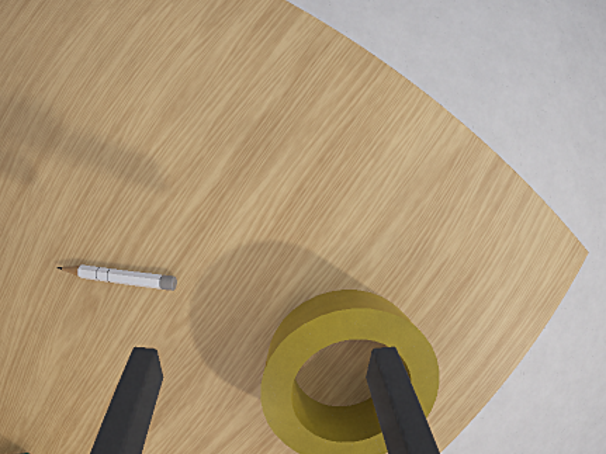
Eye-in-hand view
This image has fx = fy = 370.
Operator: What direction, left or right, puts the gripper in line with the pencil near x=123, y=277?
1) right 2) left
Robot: 2
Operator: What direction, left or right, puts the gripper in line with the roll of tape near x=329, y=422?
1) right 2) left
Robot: 1
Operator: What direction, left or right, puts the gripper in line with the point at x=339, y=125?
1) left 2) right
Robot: 2
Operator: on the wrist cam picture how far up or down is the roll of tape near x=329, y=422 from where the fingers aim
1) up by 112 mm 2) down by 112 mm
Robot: 2
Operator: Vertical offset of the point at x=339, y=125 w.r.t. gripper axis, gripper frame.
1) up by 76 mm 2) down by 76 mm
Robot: 1
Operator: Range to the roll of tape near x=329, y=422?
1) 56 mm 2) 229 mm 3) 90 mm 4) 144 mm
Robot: 2
